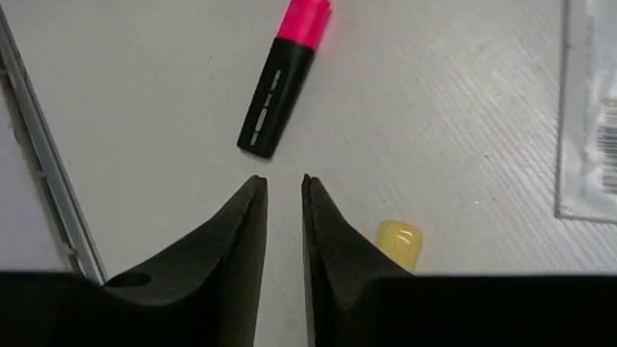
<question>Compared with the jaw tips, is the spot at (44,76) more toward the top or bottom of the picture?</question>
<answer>The spot at (44,76) is closer to the top edge than the jaw tips.</answer>
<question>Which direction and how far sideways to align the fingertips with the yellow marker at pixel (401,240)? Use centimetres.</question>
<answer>It comes to 5.8 cm right.</answer>
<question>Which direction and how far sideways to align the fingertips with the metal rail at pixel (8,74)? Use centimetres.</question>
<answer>It comes to 22.8 cm left.</answer>
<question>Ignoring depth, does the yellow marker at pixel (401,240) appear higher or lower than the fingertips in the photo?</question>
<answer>The yellow marker at pixel (401,240) is lower in the photo.</answer>
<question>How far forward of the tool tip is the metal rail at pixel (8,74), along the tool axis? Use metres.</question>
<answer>About 0.201 m along the axis.</answer>
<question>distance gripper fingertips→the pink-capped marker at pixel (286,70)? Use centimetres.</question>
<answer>Roughly 16.9 cm.</answer>
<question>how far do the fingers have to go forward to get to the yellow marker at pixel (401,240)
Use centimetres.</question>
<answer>4.7 cm ahead.</answer>
